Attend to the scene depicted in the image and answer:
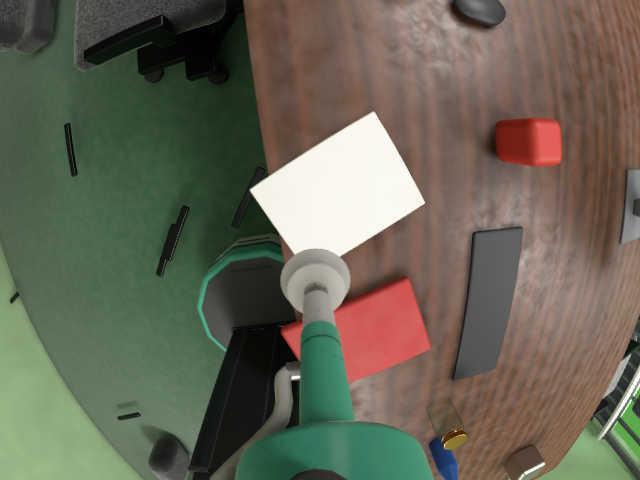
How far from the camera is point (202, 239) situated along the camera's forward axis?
50.57 inches

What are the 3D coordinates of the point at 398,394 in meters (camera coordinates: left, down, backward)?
(-0.189, 0.372, -0.630)

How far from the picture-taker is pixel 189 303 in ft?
4.522

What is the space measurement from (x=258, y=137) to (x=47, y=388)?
2400mm

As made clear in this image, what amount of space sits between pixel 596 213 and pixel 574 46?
0.416 meters

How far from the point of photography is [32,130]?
1036 millimetres

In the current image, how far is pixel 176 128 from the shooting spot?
1.130 metres

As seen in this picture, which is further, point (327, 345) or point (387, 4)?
point (387, 4)

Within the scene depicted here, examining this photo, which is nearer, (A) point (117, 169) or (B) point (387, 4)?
(B) point (387, 4)

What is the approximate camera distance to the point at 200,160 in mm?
1180

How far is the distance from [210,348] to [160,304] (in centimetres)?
36.0

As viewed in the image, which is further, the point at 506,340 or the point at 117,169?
the point at 117,169

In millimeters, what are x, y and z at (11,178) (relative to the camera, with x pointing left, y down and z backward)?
(1925, -384, -1097)

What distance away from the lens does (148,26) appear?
0.479 meters

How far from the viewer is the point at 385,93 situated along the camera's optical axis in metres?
0.437

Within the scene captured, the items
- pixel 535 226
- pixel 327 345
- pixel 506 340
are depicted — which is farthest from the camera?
pixel 506 340

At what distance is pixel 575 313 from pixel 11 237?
2.857 m

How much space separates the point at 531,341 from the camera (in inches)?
24.31

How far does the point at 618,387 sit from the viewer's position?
1628 mm

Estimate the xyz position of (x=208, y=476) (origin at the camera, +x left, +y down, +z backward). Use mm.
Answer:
(264, 559, -509)

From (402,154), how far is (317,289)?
0.376 m

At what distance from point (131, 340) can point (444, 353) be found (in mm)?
1666

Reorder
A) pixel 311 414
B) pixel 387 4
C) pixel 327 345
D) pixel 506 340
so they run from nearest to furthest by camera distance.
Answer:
pixel 311 414 < pixel 327 345 < pixel 387 4 < pixel 506 340
